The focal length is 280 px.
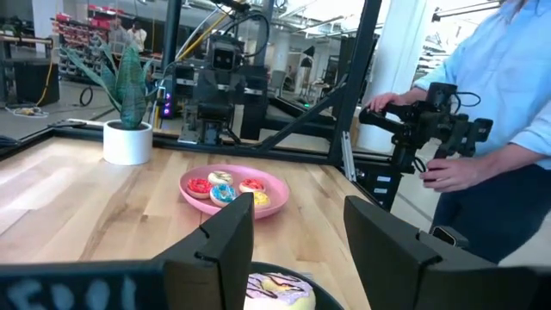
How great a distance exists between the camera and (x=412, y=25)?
95.22 inches

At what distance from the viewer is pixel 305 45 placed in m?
3.57

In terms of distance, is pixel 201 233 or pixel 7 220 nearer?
pixel 201 233

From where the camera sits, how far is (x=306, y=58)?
3510 millimetres

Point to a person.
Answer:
(509, 77)

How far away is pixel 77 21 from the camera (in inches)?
121.81

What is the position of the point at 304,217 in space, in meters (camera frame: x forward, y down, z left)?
(0.453, 0.097, -0.043)

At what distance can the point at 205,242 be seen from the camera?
0.07m

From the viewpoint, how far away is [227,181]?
46.5 cm

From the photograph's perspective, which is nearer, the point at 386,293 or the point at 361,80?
the point at 386,293

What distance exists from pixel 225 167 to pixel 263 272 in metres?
0.27

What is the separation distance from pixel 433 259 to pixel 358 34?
26.82 inches

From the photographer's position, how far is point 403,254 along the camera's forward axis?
0.07m

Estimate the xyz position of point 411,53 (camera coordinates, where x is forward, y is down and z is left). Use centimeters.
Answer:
(249.1, -93.5, -119.8)

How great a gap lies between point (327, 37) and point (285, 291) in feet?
12.31

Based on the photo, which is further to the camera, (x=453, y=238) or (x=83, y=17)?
(x=83, y=17)

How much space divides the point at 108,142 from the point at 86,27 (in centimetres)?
349.7

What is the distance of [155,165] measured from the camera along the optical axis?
20.43 inches
